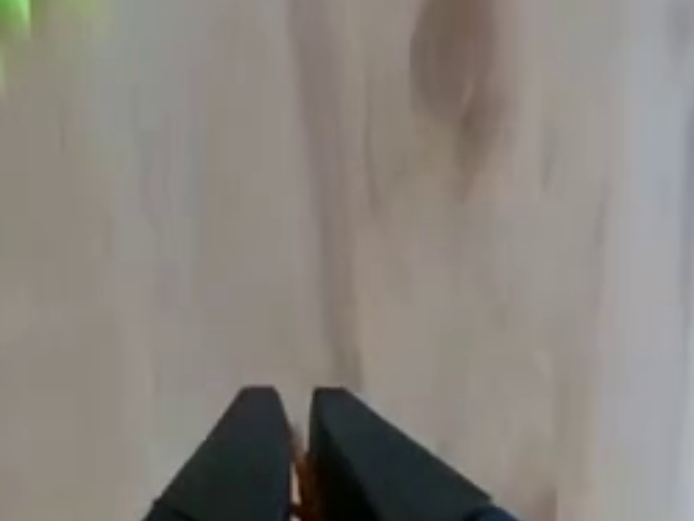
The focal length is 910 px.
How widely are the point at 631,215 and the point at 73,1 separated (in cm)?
12.1

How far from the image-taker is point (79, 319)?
0.155 metres

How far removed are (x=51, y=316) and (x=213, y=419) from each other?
0.123 ft

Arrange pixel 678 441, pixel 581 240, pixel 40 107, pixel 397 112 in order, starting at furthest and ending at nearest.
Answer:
pixel 678 441 > pixel 581 240 > pixel 397 112 > pixel 40 107

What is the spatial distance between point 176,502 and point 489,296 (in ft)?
0.404

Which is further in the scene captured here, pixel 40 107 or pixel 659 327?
pixel 659 327

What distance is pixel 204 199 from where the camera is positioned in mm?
159

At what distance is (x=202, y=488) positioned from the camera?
0.077 metres

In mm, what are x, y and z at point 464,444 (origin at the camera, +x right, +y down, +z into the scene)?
(24, 39, 195)

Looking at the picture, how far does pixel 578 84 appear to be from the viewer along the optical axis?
18.4 cm

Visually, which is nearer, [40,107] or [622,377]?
[40,107]

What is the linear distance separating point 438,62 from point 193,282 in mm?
60

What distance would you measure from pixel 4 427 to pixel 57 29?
0.228 ft

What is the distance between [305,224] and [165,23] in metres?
0.044

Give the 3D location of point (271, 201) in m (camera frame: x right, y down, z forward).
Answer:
(-0.014, -0.011, 0.164)

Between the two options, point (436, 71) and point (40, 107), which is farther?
point (436, 71)

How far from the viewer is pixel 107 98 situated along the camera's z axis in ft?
0.483

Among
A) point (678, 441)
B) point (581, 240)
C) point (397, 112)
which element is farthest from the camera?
point (678, 441)

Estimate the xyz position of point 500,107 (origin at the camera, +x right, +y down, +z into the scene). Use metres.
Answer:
(0.028, -0.029, 0.178)

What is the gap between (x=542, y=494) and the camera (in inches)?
8.16

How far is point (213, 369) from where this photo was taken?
0.549 feet

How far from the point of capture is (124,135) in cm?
15.0

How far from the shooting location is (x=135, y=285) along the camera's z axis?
15.7 centimetres
